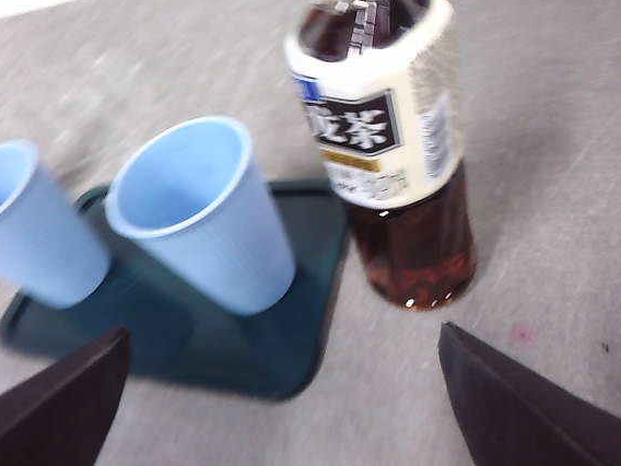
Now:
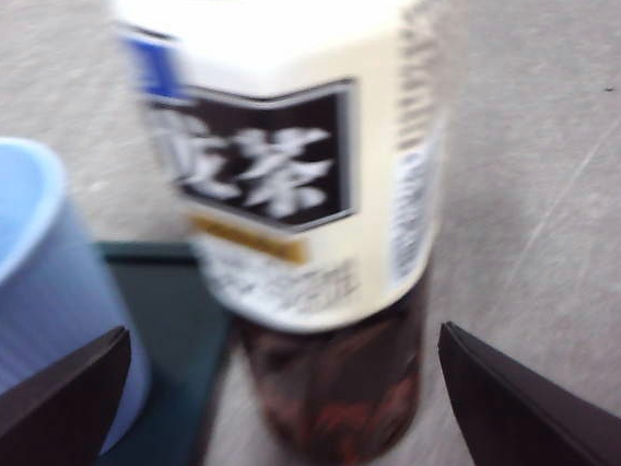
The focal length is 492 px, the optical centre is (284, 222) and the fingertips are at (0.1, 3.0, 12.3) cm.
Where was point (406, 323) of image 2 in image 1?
[445, 212]
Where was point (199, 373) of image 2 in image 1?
[326, 262]
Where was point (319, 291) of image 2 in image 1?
[389, 186]
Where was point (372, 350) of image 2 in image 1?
[426, 226]
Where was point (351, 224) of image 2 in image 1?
[400, 150]
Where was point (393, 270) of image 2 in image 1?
[427, 174]
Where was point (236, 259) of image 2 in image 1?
[346, 173]
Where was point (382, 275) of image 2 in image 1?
[421, 177]
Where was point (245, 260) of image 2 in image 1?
[350, 173]
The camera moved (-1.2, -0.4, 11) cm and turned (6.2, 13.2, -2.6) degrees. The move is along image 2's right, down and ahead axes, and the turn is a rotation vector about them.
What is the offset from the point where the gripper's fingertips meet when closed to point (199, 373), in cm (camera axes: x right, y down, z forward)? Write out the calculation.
Match in image 1: (326, 262)
Lens distortion: small
With the camera's turn undone = (326, 262) rotated by (-6.2, -13.2, 2.6) degrees = (209, 316)
Disparity in y = 316 − 373 = -57 px
Pixels from centre = 316 − 222 = 94 px
Depth = (focal length × move down − pixels from centre × move ahead) / disparity = (492 × (-0.4) − 94 × 11) / (-57) = (-196.8 − 1034) / (-57) = -1230.8 / (-57) = 21.6 cm
Right of the camera = (x − centre x) × depth / focal length = (199 − 284) × 21.6 / 492 = -3.7 cm
Down from the camera = (y − centre y) × depth / focal length = (373 − 222) × 21.6 / 492 = 6.6 cm
Offset = (right, down, depth) − fingertips = (-3.7, 6.6, 21.6) − (0.1, 3.0, 12.3) = (-3.8, 3.6, 9.3) cm
Is that point where the fingertips would close? no
